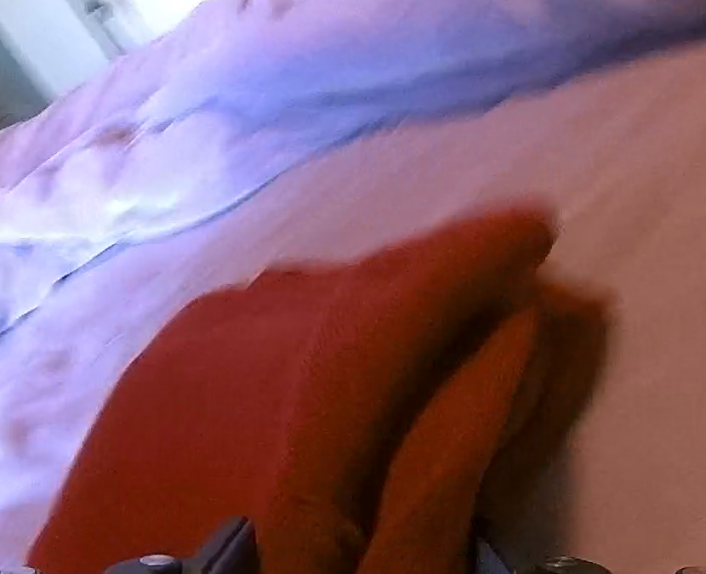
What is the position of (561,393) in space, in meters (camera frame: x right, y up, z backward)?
(0.075, -0.037, -0.216)

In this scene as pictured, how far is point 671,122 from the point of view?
32.5 centimetres

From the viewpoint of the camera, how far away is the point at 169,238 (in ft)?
2.135

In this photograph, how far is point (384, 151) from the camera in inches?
20.15

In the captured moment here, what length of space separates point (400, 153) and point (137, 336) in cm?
25.3

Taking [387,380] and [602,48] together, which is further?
[602,48]

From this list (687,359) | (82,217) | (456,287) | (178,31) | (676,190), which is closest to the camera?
(456,287)

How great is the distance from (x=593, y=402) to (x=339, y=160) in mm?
385

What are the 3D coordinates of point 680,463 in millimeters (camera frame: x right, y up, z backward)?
(101, -51, -171)

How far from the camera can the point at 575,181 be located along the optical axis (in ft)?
1.081

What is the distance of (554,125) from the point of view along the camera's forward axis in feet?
1.312

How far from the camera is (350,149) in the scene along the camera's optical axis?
55.7cm

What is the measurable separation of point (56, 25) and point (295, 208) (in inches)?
89.01

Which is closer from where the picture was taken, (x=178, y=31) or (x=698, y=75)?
(x=698, y=75)

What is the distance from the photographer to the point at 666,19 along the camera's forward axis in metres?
0.397

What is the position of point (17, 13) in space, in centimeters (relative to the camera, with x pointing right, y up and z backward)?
(-134.6, 116.8, -216.6)

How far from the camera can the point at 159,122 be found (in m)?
0.693

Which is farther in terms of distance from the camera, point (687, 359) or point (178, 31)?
point (178, 31)

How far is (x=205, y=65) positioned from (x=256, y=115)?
0.086 metres

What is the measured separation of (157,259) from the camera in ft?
2.022

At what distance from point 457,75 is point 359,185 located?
12.8 cm

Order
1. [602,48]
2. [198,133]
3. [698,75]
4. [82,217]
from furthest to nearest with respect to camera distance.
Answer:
1. [82,217]
2. [198,133]
3. [602,48]
4. [698,75]
